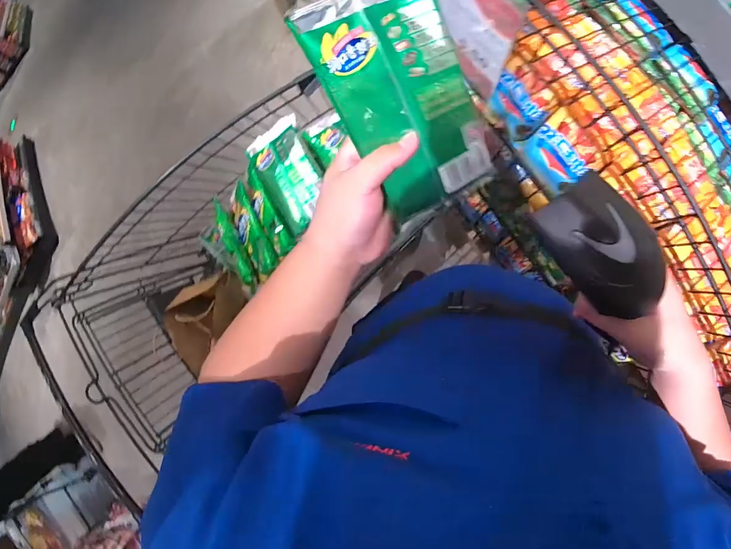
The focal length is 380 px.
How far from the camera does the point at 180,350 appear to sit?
0.746 m

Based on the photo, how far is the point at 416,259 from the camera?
1.353 m

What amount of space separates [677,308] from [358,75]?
30.4 centimetres

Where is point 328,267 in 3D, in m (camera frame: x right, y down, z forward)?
(-0.029, -0.006, 0.296)

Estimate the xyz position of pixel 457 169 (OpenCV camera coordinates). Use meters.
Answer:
(0.072, -0.087, 0.298)

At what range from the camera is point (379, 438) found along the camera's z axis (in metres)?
0.182

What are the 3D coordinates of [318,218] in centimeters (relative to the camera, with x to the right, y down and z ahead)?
(-3.7, -4.3, 29.2)

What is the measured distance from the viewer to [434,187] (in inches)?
11.98

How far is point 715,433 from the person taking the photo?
215mm

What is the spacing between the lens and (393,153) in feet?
0.868

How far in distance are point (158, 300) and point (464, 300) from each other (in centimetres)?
72.0

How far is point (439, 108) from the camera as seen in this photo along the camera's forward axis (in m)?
0.265

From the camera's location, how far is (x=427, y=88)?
0.255 meters

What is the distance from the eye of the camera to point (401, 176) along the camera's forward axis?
29.3cm

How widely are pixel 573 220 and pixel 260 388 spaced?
0.811ft
